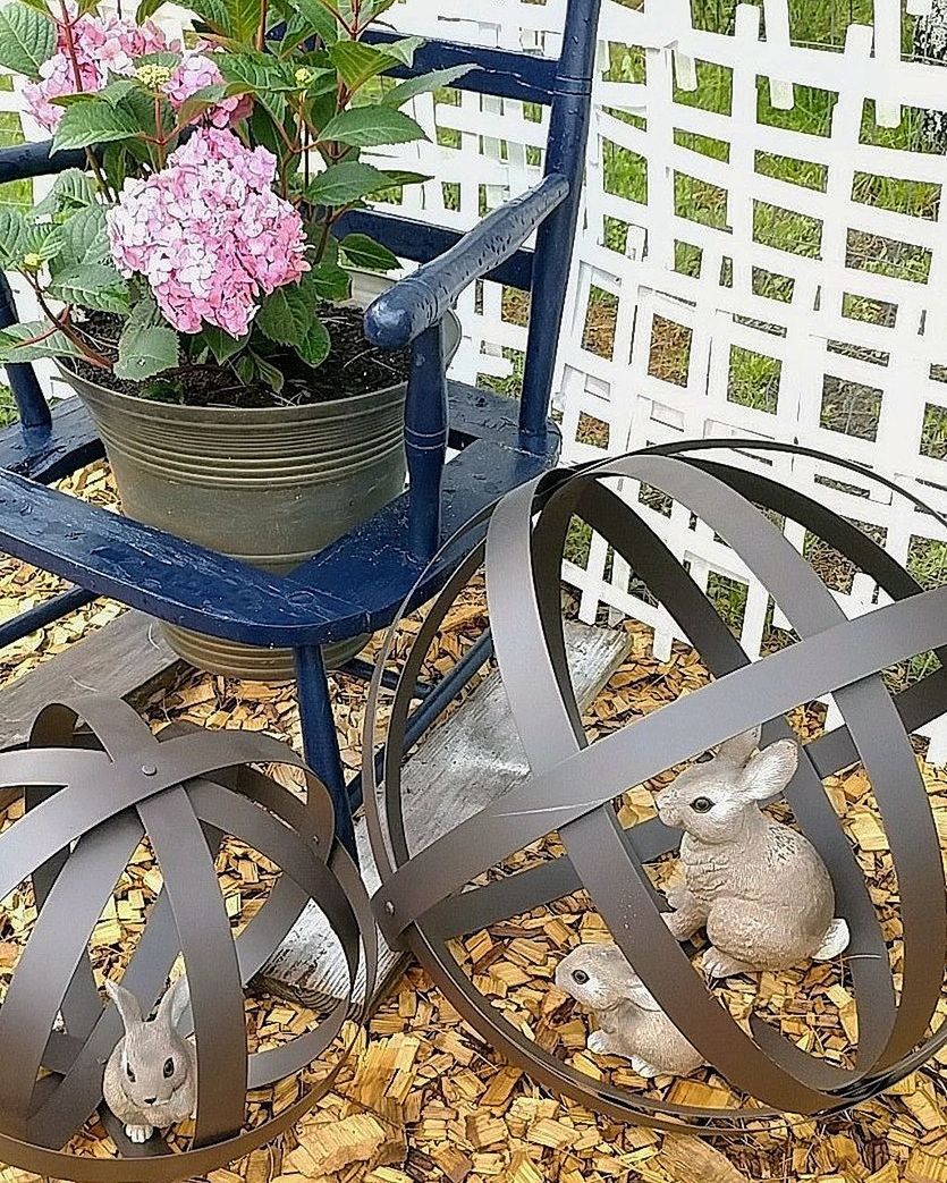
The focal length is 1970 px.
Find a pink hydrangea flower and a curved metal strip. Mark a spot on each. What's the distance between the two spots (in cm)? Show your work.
Pink hydrangea flower: pixel (210, 233), depth ≈ 155.1 cm
Curved metal strip: pixel (202, 961), depth ≈ 141.6 cm
Gap across the image ≈ 54.8 cm
Depth gap = 155.1 − 141.6 = 13.5 cm
Distance = √(gap across the image² + depth gap²) = √(54.8² + 13.5²) = 56.4 cm
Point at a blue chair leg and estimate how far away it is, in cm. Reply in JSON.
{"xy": [322, 737], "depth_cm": 168.5}
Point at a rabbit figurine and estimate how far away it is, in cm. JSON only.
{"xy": [747, 863], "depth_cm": 163.3}
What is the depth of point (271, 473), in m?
1.72
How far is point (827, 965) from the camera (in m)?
1.77
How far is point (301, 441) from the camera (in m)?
1.70
